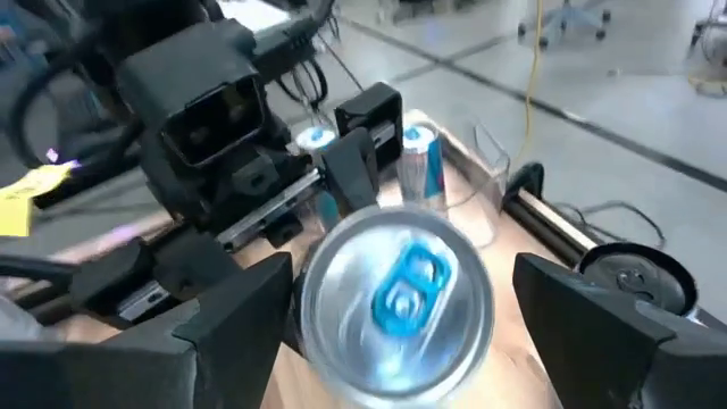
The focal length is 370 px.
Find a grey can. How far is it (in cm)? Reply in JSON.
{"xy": [398, 307], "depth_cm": 9.7}
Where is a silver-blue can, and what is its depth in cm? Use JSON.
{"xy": [420, 168], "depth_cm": 38.7}
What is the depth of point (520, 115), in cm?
220.5
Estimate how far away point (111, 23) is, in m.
0.166
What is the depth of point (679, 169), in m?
1.578
